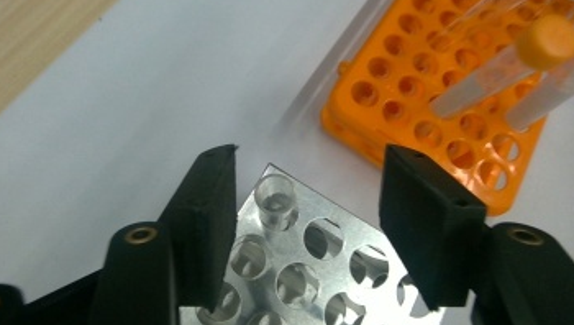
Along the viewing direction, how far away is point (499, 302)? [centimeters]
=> 6.4 cm
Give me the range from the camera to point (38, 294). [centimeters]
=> 20.2 cm
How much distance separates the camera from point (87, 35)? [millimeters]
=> 256 mm
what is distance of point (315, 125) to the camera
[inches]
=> 10.2 in
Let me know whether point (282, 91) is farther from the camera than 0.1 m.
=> yes
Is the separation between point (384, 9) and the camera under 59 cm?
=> yes
